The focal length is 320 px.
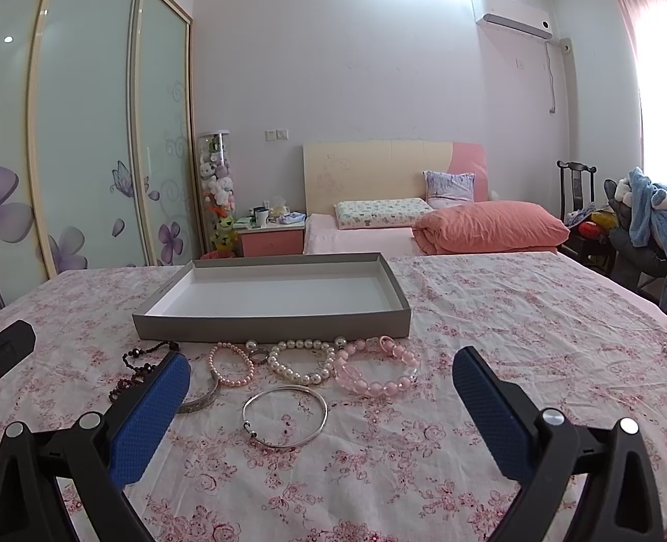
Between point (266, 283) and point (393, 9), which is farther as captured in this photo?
point (393, 9)

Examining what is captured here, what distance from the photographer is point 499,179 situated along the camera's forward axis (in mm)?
2425

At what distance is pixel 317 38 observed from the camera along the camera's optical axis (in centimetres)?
198.3

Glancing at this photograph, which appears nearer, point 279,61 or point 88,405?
point 88,405

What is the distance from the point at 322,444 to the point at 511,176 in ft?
9.50

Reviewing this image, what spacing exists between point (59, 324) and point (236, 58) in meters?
2.43

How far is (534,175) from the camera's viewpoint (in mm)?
2420

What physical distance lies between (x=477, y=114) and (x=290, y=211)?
177.9 cm

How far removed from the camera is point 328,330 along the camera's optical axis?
328 mm

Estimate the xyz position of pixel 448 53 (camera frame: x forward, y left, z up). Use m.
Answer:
(2.042, -0.975, 1.786)

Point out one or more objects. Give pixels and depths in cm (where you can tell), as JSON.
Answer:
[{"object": "white pearl bracelet", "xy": [301, 360]}, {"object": "shallow grey tray", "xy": [271, 326], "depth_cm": 32.5}, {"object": "small ring", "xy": [257, 354]}, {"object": "chunky pink bead bracelet", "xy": [377, 372]}, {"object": "floral bedspread", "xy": [502, 338], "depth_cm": 31.6}, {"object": "small pink pearl bracelet", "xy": [231, 364]}]

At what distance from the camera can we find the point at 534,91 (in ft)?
7.04

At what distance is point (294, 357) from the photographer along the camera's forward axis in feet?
1.03

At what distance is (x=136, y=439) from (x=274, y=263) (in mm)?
463

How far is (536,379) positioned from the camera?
0.24 meters

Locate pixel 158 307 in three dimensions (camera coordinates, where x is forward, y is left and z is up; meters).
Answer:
(0.389, 0.241, -0.052)

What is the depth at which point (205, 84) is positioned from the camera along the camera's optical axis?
2.05 m
